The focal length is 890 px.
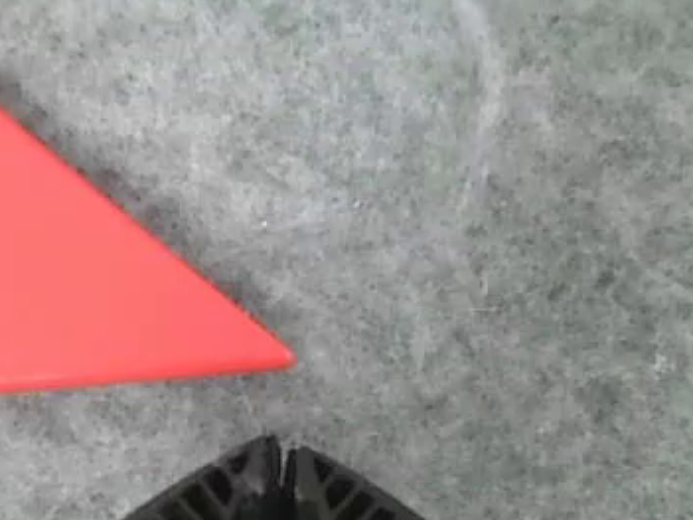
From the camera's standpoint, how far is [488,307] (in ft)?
0.47

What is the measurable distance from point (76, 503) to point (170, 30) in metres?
0.07

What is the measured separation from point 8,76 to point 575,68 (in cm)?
9.1

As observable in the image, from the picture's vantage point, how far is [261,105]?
145mm

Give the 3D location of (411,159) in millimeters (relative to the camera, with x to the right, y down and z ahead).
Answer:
(11, -16, 146)

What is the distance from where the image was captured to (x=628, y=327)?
0.14 m

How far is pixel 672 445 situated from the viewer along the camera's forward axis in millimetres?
143

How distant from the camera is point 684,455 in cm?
14.3

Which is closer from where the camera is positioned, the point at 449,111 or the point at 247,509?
the point at 247,509

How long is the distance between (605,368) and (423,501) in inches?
1.45

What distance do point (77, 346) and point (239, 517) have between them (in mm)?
34

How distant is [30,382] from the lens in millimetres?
123

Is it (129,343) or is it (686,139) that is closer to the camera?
(129,343)

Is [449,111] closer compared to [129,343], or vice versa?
[129,343]

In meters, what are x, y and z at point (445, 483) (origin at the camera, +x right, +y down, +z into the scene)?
(0.015, 0.035, 0.137)

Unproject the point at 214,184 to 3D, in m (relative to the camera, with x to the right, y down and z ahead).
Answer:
(-0.021, -0.012, 0.142)

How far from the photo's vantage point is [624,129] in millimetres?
151

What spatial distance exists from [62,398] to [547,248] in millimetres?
80

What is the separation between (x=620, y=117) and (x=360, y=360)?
6.0 cm

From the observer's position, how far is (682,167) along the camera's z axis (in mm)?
151

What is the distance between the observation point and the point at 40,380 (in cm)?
12.3
